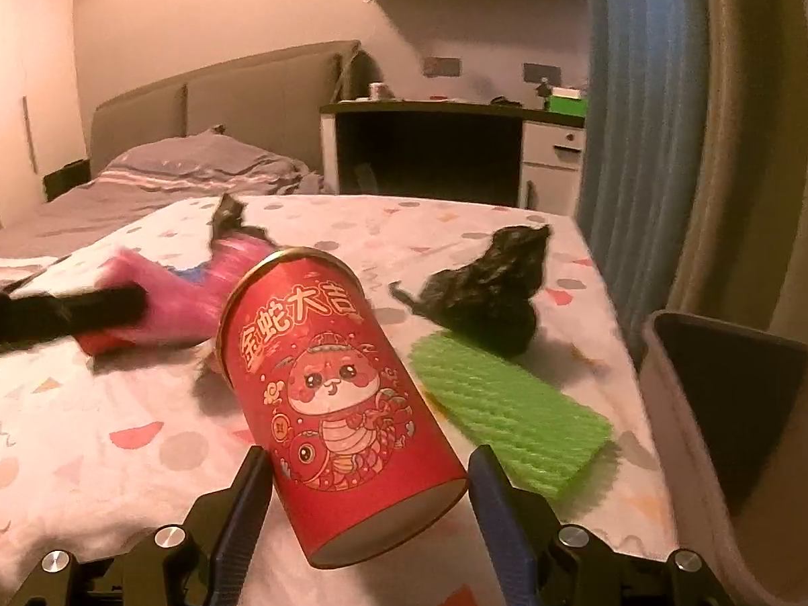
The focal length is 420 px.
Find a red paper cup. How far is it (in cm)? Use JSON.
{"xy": [366, 467], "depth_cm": 9.5}
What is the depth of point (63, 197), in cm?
163.4
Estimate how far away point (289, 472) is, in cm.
10.2
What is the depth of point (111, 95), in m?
1.994
